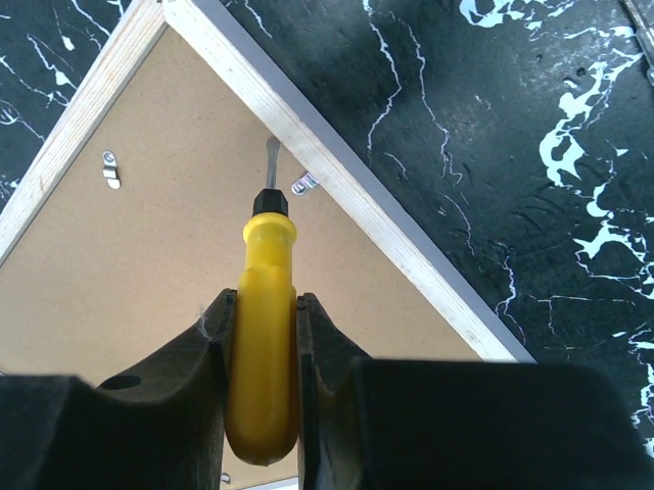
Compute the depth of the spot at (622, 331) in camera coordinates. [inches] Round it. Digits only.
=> 10
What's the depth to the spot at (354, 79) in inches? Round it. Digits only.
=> 8
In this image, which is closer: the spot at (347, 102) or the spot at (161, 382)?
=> spot at (161, 382)
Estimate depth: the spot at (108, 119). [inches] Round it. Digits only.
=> 9
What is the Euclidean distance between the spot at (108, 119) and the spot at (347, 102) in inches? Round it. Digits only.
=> 5
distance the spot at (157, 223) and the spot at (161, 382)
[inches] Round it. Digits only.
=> 8
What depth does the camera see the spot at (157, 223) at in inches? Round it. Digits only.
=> 10
